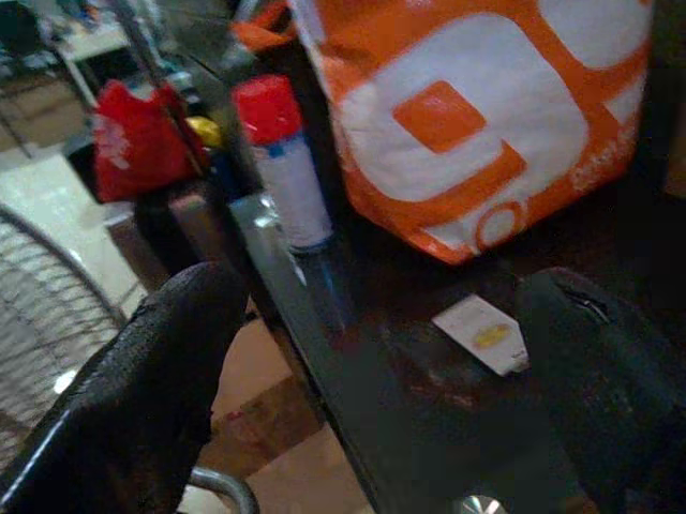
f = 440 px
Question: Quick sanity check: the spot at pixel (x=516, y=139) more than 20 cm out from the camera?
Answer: yes

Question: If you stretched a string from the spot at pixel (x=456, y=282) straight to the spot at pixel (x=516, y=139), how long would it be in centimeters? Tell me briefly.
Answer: approx 14.3 cm

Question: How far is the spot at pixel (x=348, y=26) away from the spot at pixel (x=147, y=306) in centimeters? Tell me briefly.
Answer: I get 33.1 cm.

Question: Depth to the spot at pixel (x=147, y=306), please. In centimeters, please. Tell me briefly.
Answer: 7.4 cm from the camera.

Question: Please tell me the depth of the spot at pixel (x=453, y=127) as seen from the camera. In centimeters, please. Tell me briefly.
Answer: I'd say 35.8 cm.

